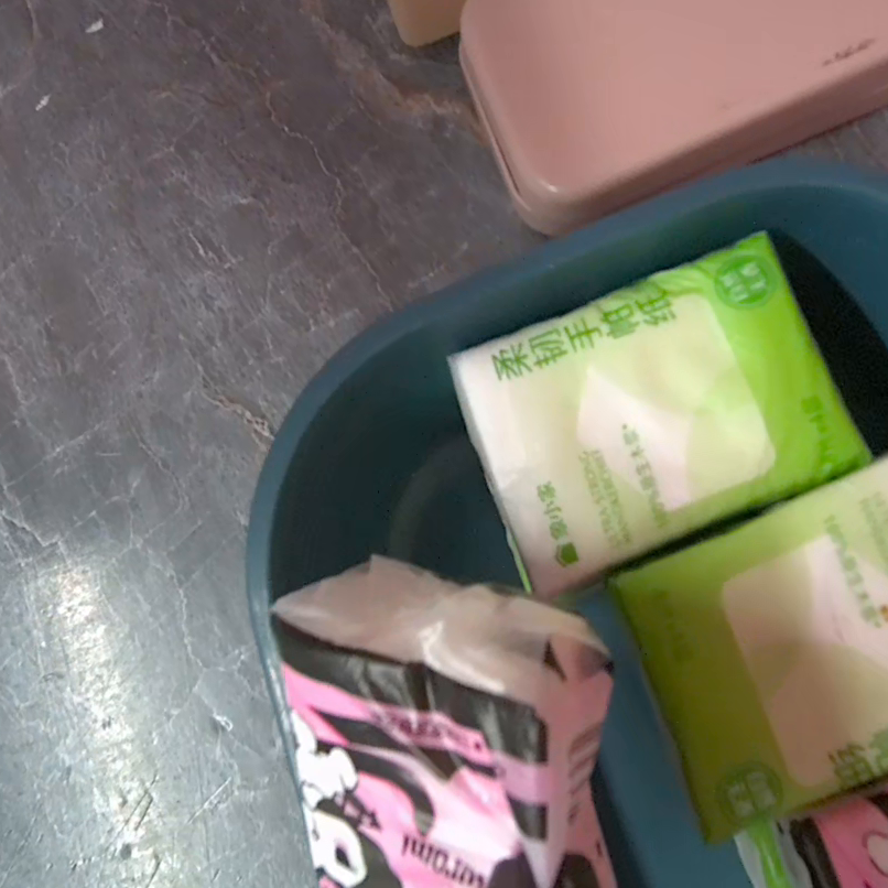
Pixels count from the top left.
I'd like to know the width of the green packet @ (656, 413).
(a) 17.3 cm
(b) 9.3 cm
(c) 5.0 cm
(c)
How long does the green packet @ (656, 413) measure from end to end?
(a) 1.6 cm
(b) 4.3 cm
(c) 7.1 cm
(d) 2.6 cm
(c)
